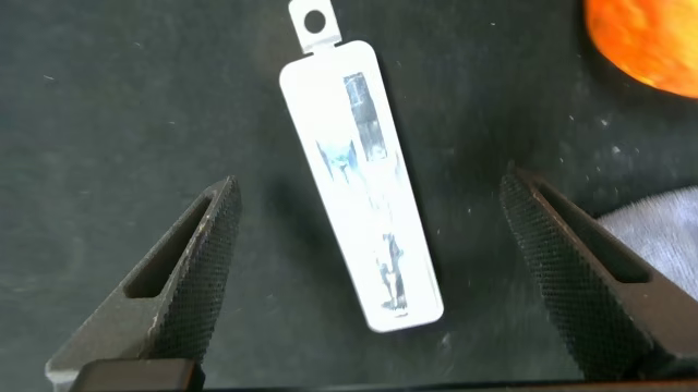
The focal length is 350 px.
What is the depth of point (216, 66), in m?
0.133
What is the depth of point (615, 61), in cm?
11.2
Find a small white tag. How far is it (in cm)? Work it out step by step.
Location: (331, 82)
Edges: (313, 174), (400, 150)
Size in the image = √((400 - 313)² + (174 - 150)²) = 90 px
Physical size ≈ 3.6 cm
Distance = focal length × physical size / size in the image = 350 × 3.6 / 90 = 14.0 cm
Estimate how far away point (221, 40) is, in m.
0.130
